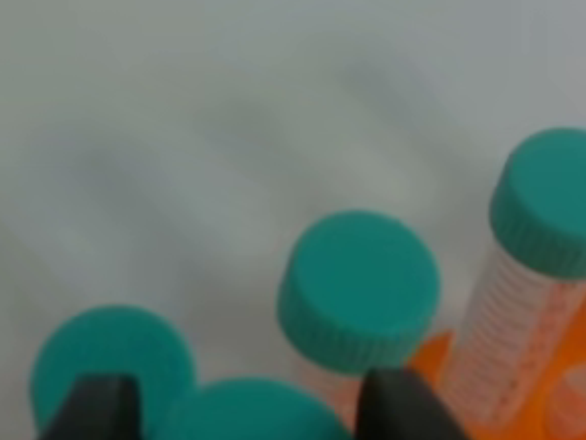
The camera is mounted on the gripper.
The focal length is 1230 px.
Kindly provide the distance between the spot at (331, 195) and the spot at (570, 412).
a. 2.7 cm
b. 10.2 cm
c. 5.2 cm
b
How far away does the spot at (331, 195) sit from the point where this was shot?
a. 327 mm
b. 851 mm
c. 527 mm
a
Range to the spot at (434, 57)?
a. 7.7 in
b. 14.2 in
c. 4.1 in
b
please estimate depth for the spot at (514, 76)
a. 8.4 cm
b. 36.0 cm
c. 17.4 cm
b
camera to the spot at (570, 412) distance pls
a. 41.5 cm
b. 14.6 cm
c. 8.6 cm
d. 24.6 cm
d
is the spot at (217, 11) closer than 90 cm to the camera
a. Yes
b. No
a
